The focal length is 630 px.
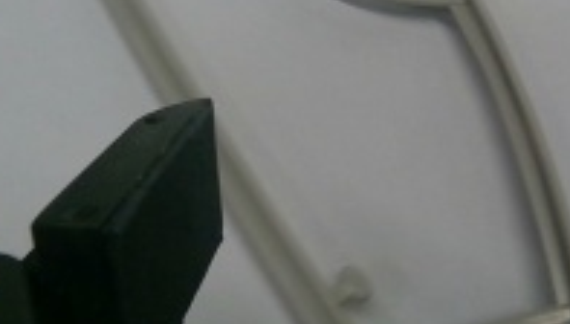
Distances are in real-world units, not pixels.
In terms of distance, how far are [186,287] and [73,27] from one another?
14.7 centimetres

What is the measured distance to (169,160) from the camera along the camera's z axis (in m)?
0.084

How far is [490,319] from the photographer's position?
0.559 feet

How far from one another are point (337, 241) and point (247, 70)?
0.199 feet

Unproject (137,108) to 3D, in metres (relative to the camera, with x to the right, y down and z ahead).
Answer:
(-0.044, -0.017, 0.202)

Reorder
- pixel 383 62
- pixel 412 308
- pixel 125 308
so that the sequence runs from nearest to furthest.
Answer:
pixel 125 308 < pixel 412 308 < pixel 383 62

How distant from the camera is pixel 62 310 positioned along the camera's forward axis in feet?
0.243

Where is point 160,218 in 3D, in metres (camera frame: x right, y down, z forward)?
(-0.015, 0.007, 0.081)

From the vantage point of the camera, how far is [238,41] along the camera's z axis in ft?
0.666

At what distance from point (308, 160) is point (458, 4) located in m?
0.069

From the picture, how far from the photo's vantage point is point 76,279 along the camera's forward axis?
0.238ft

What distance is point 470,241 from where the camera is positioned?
0.176m

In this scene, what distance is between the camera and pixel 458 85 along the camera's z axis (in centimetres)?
18.9

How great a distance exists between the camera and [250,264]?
184 mm

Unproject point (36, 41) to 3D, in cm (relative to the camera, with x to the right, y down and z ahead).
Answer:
(-7.8, -3.9, 21.3)

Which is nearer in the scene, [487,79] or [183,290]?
[183,290]

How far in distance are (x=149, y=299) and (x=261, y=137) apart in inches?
4.60

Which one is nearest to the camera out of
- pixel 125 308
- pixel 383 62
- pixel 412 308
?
pixel 125 308

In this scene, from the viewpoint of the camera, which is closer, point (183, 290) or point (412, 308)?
point (183, 290)

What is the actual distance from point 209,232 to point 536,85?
130 mm

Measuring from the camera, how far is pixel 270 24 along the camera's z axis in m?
0.203

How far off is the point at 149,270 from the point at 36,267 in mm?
12

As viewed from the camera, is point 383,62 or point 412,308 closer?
point 412,308
